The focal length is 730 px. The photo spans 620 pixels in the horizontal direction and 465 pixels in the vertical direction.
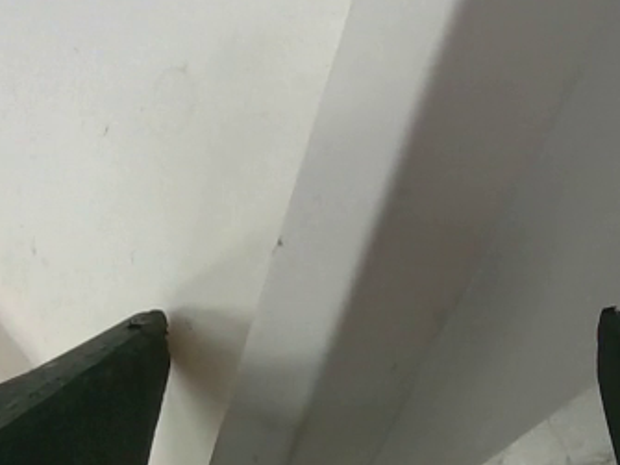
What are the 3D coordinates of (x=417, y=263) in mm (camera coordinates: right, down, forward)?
(15, 4, 102)

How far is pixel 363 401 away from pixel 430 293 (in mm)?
21

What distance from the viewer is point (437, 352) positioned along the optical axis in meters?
0.129

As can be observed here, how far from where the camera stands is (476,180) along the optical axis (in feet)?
0.324

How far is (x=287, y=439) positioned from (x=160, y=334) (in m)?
0.043

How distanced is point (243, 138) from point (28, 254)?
80 mm

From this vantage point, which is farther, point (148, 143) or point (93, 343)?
point (148, 143)

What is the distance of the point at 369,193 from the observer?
0.287 feet

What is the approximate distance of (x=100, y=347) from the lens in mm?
127

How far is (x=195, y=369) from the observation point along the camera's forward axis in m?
0.151

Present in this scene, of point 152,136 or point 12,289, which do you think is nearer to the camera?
point 152,136

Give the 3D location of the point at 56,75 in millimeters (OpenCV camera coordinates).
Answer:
(-57, -36, 176)

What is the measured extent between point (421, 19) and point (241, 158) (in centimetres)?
6.7

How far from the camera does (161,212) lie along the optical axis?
0.154 meters

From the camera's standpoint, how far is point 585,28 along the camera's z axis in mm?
97

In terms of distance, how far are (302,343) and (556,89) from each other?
0.051 metres

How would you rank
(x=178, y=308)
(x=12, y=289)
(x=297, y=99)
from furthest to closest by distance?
(x=12, y=289) → (x=178, y=308) → (x=297, y=99)

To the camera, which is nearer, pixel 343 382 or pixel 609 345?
pixel 343 382

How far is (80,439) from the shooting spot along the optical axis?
0.111m

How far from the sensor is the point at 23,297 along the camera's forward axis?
0.634 ft

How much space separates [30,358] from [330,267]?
12.3 cm

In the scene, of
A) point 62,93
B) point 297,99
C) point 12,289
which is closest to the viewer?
point 297,99

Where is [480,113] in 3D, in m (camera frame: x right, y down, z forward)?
(0.021, -0.015, 0.089)
